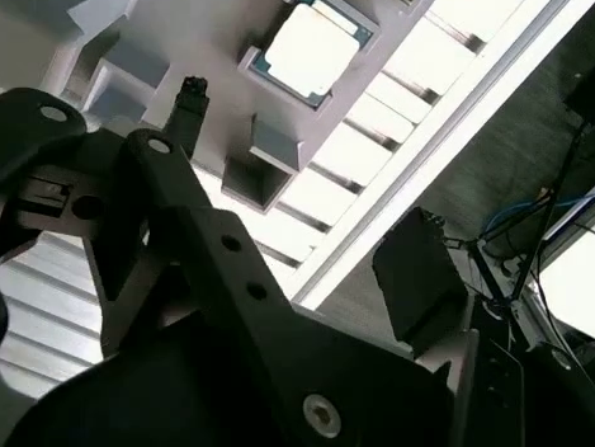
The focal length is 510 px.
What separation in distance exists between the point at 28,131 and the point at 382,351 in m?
0.075

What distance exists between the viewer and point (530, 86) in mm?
1191

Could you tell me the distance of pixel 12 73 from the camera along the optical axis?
15.6cm

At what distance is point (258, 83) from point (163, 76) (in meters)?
0.055

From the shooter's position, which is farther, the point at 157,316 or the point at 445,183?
the point at 445,183

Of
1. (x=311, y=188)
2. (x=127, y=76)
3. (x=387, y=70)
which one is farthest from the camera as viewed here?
(x=311, y=188)

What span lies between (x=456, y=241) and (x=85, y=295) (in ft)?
3.596

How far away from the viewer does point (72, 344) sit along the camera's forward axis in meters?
0.440

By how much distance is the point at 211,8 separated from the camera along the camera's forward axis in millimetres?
278

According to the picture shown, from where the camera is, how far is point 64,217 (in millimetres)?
98

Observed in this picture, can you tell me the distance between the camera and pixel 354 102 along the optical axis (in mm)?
314

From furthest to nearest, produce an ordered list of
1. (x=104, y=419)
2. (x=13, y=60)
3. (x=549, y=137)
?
(x=549, y=137), (x=13, y=60), (x=104, y=419)

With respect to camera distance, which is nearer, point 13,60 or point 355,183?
point 13,60

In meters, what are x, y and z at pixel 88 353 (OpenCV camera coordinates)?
(-0.188, 0.117, 0.446)

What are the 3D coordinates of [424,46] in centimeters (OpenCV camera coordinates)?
(7.6, -10.6, 30.1)

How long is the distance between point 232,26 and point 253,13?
0.54 inches

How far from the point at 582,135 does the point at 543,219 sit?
25.4 cm

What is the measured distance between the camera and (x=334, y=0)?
0.268 meters

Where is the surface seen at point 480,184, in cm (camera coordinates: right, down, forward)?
(48.1, -10.3, 135.2)

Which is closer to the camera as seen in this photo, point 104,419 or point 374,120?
point 104,419

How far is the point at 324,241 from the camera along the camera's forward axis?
383 mm

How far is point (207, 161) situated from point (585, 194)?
100.8 cm

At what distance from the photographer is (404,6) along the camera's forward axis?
10.94 inches
